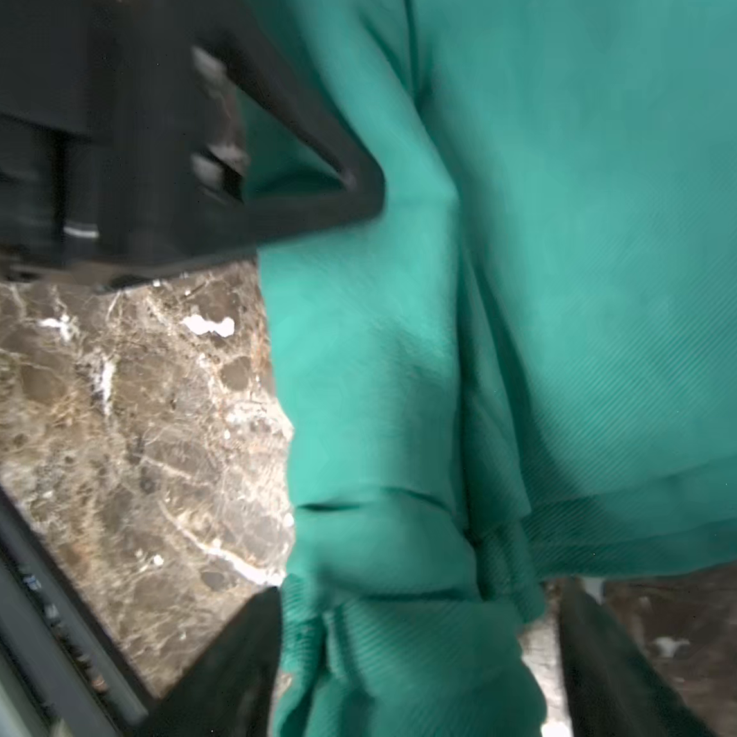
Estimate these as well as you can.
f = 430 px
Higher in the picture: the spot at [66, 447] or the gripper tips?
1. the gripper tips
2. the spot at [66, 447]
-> 2.
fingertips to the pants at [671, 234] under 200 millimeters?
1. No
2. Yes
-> 2.
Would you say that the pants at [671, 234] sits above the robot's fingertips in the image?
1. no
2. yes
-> 2.
